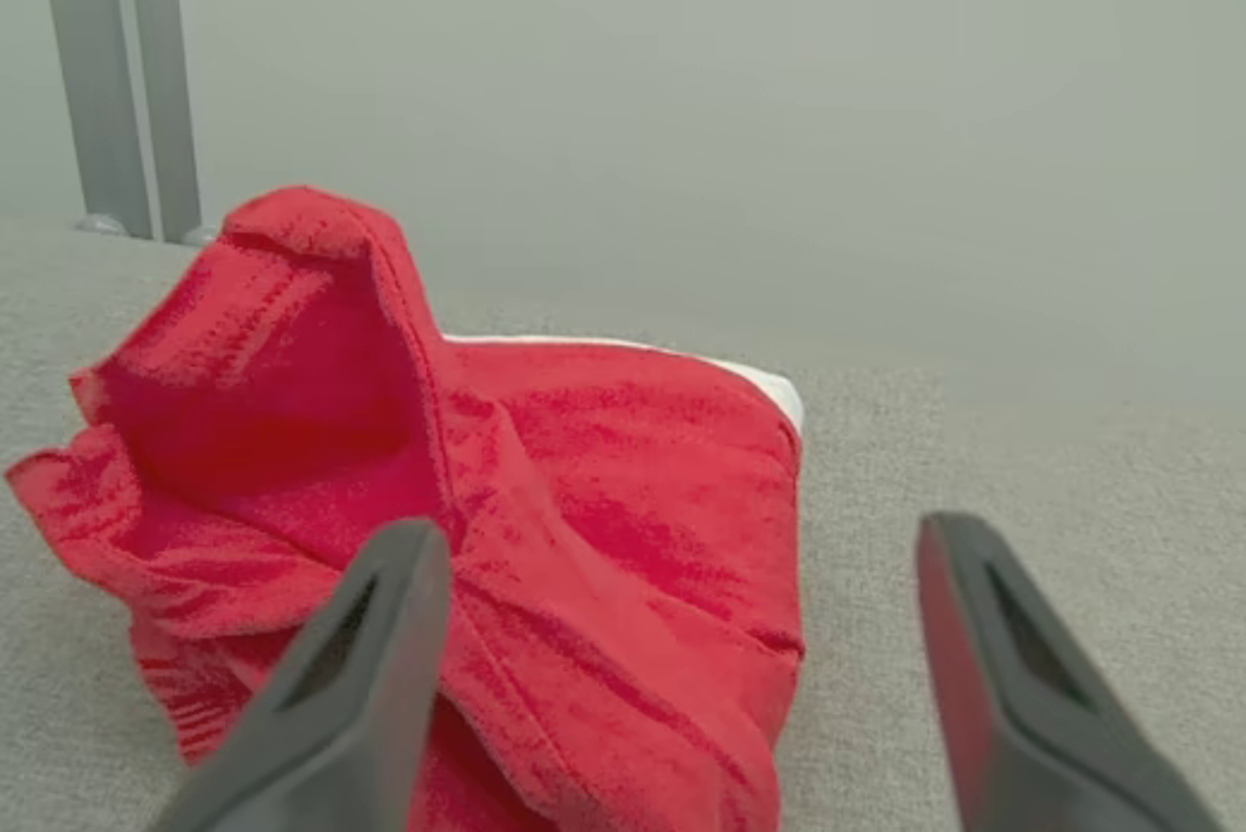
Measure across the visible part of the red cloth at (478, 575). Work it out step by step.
True size ≈ 14.8 cm
Endpoints: (101, 362), (772, 742)
Size in the image = √((772 − 101)² + (742 − 362)²) = 771 px
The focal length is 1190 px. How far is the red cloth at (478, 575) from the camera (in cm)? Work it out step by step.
Distance = focal length × true size ÷ size in the image = 1190 × 14.8 ÷ 771 = 22.8 cm
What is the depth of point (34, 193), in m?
0.787
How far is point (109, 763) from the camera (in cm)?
25.0
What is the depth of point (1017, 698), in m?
0.084
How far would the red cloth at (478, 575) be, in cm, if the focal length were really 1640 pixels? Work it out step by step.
Distance = focal length × true size ÷ size in the image = 1640 × 14.8 ÷ 771 = 31.5 cm
